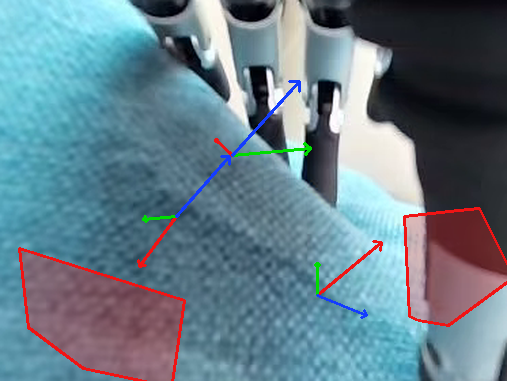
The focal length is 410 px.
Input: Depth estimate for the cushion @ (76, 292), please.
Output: About 0.091 metres.
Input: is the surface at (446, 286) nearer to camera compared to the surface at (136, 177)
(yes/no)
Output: Yes.
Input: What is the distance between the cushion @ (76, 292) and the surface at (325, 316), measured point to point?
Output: About 0.054 metres.
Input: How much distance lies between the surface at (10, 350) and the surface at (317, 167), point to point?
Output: About 0.107 metres.
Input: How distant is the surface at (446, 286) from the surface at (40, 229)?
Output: About 0.084 metres.
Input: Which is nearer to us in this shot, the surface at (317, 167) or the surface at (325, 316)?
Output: The surface at (325, 316).
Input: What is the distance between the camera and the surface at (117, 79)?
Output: About 0.115 metres.
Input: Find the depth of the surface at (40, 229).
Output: About 0.096 metres.
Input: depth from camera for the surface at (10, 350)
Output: About 0.086 metres.
